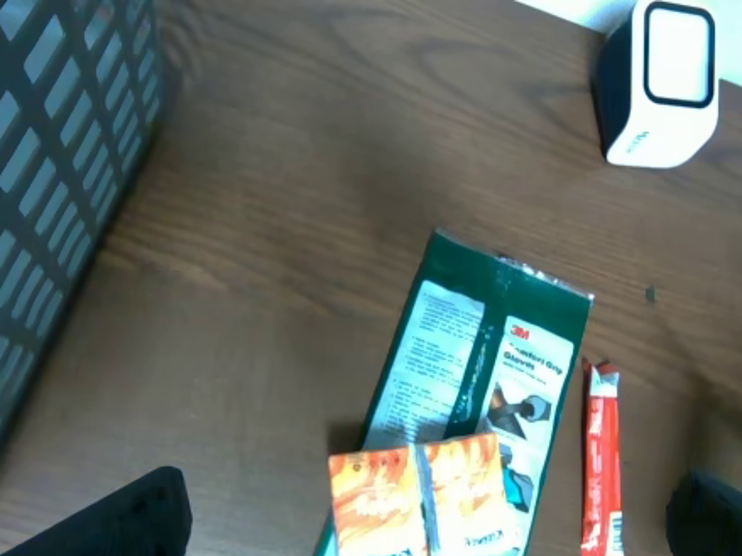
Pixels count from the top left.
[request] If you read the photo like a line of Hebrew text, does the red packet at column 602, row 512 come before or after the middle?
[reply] before
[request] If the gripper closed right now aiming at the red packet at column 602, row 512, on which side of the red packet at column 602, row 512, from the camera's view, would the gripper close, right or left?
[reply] left
